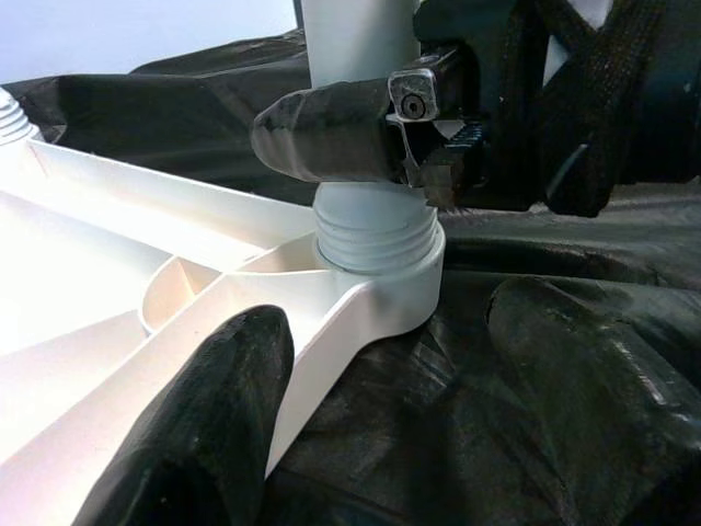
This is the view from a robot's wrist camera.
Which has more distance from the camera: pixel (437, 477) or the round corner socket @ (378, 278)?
the round corner socket @ (378, 278)
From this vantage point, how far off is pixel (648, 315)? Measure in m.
0.158 meters
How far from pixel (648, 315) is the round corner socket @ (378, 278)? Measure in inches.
3.8 inches
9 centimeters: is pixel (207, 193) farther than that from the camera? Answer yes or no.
yes
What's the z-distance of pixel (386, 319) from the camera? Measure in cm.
15.9 centimeters
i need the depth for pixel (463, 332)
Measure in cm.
16.5 centimeters
